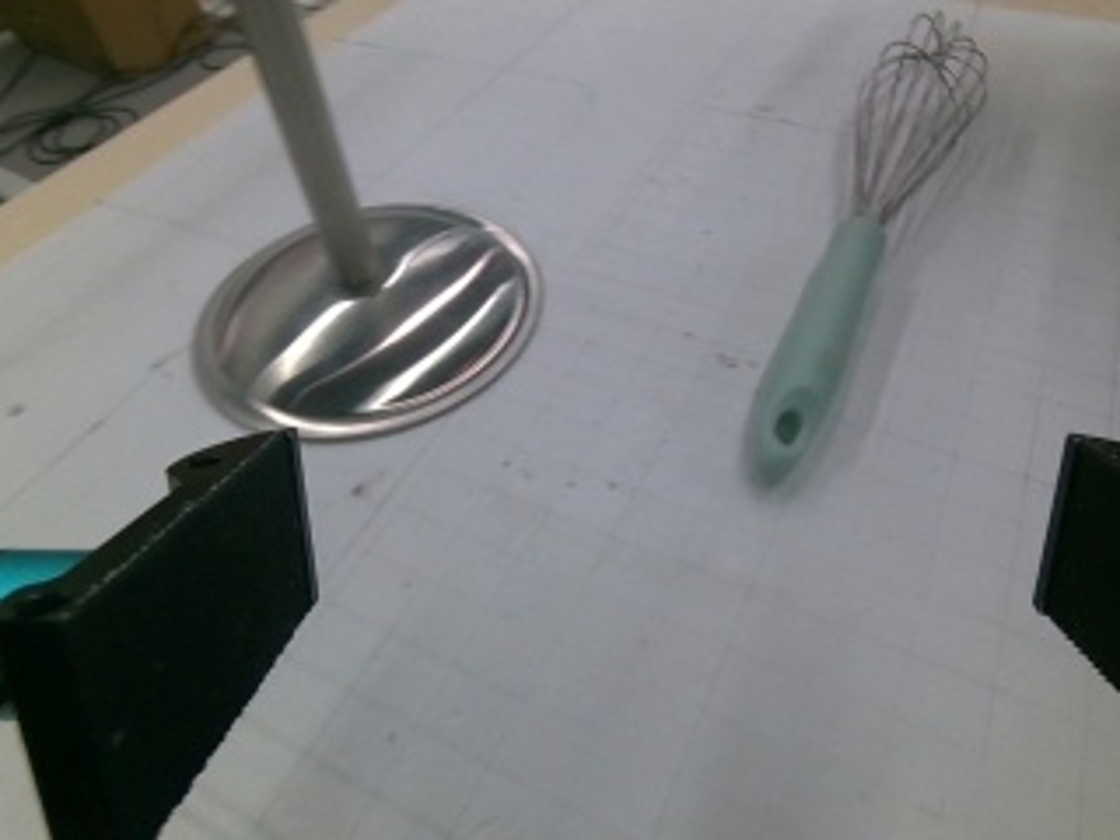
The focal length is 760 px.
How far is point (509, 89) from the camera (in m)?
0.451
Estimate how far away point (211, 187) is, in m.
0.400
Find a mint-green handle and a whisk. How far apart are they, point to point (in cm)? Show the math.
Mint-green handle: pixel (792, 400), depth ~ 25.9 cm
Whisk: pixel (922, 96), depth ~ 42.7 cm
Difference across the image ~ 21.2 cm
Depth difference = 42.7 - 25.9 = 16.8 cm
Total distance = sqrt(difference across the image**2 + depth difference**2) = sqrt(21.2**2 + 16.8**2) = 27.0 cm
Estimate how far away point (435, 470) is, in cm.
27.2
